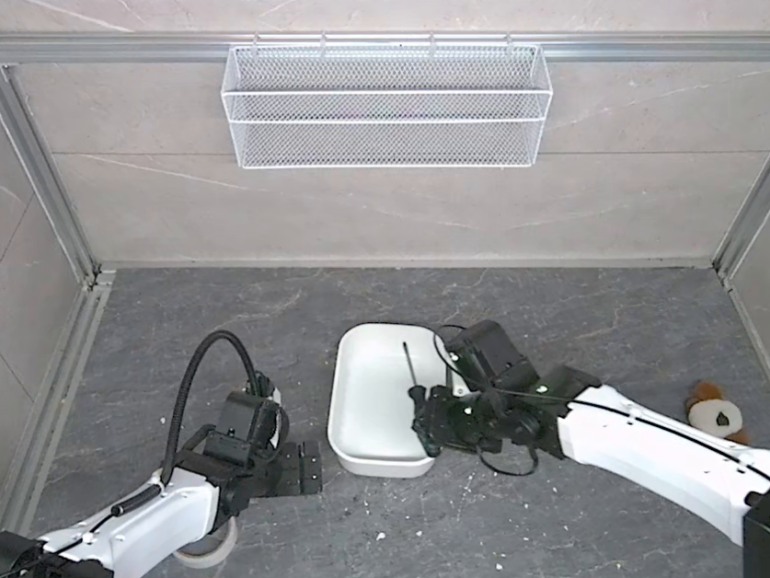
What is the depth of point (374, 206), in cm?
116.6
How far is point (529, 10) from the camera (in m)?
0.909
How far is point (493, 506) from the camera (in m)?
0.939
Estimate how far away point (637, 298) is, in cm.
118.8
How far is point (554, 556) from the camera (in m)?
0.891
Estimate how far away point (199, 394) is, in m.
1.057
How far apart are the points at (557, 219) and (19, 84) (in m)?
0.887
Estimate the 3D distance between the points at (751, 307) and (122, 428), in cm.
110.1
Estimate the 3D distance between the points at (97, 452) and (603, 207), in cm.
92.2
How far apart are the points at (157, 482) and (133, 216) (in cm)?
72.3
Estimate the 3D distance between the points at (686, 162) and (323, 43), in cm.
62.6
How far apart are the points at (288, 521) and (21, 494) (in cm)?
39.6
